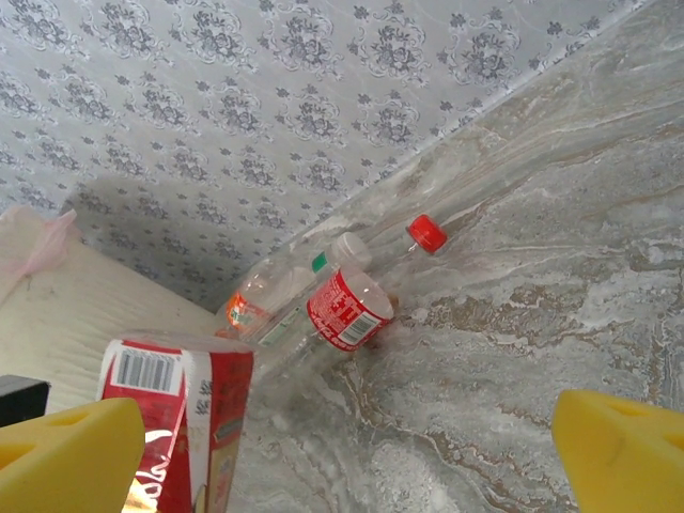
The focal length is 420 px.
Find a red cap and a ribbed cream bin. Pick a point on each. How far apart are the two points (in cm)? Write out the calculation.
Red cap: at (425, 232), depth ≈ 32.5 cm
Ribbed cream bin: at (62, 314), depth ≈ 44.0 cm
Offset across the image ≈ 37.2 cm
Depth offset = 44.0 − 32.5 = 11.5 cm
Total distance = √(offset across the image² + depth offset²) = √(37.2² + 11.5²) = 38.9 cm
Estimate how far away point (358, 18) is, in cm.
37.8
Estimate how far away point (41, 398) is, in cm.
23.5
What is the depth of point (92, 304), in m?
0.47
